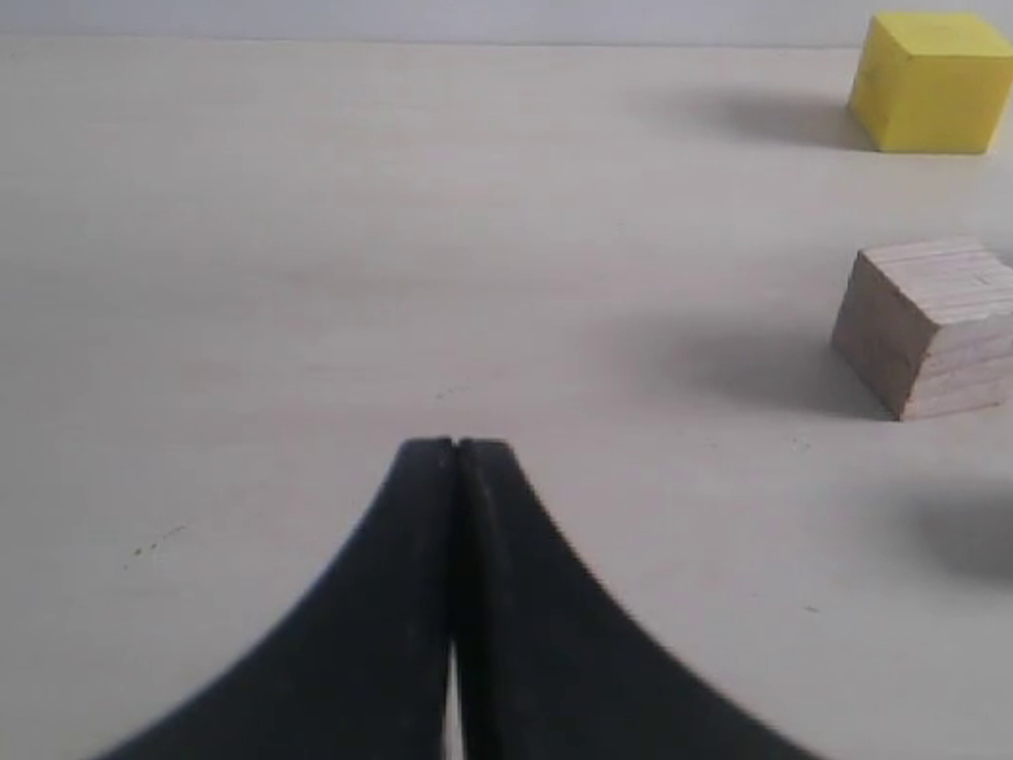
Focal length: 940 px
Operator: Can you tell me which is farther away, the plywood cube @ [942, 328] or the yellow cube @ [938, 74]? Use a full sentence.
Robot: Measured from the camera, the farther of the plywood cube @ [942, 328] and the yellow cube @ [938, 74] is the yellow cube.
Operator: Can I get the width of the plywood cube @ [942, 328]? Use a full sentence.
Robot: Side to side, the width of the plywood cube @ [942, 328] is about 7.4 centimeters.
